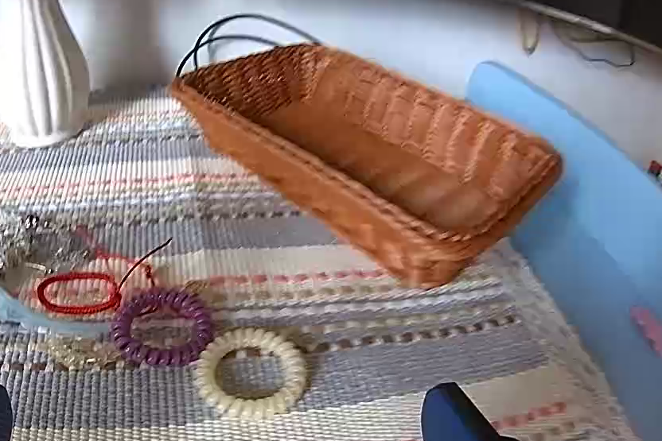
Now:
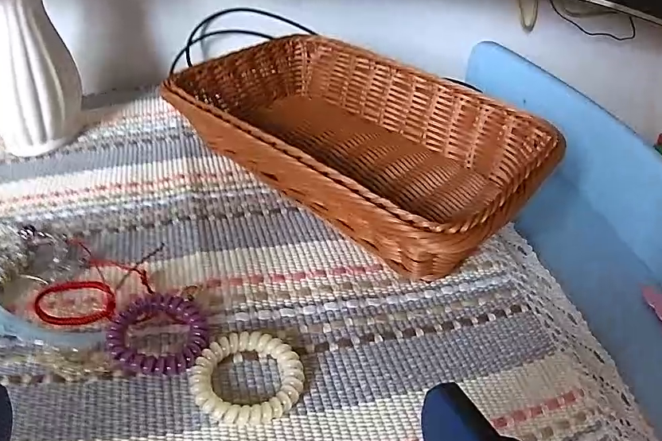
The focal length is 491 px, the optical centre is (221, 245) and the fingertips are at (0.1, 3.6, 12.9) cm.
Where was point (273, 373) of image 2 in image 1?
[275, 369]
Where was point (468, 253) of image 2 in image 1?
[467, 262]
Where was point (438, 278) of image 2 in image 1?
[437, 285]
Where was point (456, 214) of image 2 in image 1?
[457, 223]
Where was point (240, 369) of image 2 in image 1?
[243, 364]
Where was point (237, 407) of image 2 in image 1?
[241, 401]
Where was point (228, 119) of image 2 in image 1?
[237, 121]
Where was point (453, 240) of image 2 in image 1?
[454, 248]
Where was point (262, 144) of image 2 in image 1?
[269, 147]
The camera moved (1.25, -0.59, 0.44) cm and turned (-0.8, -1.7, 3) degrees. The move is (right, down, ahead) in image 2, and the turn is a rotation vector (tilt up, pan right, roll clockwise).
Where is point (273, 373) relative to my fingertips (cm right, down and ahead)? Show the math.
In image 1: (275, 369)
Lens distortion: small
Corrected for the turn = (275, 369) rotated by (0.8, 1.7, -3) degrees = (296, 359)
Shift in x = 296 - 273 = 23 px
Pixels from centre = 296 - 221 = 75 px
Depth = (focal length * move right - pixels from centre * move ahead) / shift = (491 * 1.25 - 75 * 0.44) / 23 = (613.75 - 33) / 23 = 580.75 / 23 = 25.2 cm
Right of the camera ~ 2.8 cm
Down from the camera ~ 6.8 cm
Offset = (right, down, depth) - fingertips = (2.8, 6.8, 25.2) - (0.1, 3.6, 12.9) = (2.7, 3.2, 12.3) cm
Between the fingers? no
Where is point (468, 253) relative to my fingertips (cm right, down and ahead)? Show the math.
In image 1: (467, 262)
Lens distortion: too large to triangulate
Depth by eye ~ 25.0 cm
Right of the camera ~ 13.9 cm
Down from the camera ~ 0.5 cm
Offset = (right, down, depth) - fingertips = (13.9, 0.5, 25.0) - (0.1, 3.6, 12.9) = (13.8, -3.1, 12.1) cm
Between the fingers? no
